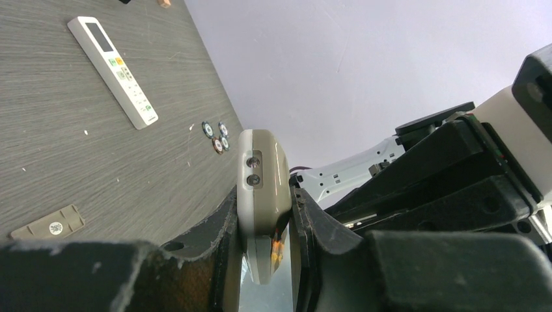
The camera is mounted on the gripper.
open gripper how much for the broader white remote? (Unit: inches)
roughly 1.4 inches
